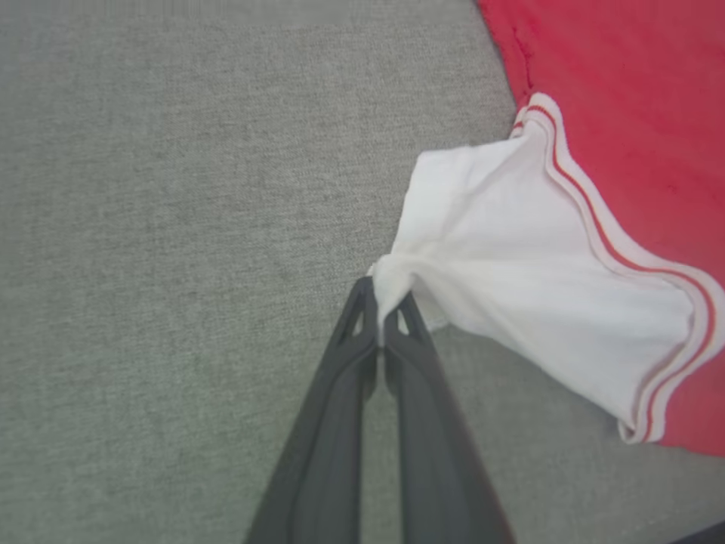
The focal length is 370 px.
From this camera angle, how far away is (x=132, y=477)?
4.82 inches

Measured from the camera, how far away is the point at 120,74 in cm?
16.6

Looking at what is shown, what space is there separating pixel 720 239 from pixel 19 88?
0.317 m

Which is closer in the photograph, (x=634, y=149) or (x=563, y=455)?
(x=563, y=455)

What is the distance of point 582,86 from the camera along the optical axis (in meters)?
0.166

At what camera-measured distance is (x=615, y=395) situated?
127 mm

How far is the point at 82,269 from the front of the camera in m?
0.138

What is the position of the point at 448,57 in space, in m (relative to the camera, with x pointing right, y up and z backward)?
(0.041, 0.102, -0.168)

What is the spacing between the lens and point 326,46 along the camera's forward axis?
170mm

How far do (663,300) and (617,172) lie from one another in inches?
2.41

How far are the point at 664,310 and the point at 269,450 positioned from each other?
0.149 meters

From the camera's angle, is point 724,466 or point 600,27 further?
point 600,27

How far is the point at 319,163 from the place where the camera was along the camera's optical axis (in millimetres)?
150

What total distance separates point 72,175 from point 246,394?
111 mm

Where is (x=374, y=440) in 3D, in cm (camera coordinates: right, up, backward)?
(0.5, -5.8, -12.8)

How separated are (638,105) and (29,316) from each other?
27.3 centimetres

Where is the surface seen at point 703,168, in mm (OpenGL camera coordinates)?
(158, 48, -152)

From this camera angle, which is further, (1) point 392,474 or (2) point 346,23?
(2) point 346,23

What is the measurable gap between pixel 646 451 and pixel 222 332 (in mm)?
162

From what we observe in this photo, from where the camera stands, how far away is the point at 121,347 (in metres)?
0.131

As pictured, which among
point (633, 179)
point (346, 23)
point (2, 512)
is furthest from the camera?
point (346, 23)

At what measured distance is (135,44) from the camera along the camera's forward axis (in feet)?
0.566

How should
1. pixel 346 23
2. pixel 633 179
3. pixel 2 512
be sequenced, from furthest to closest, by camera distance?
pixel 346 23, pixel 633 179, pixel 2 512
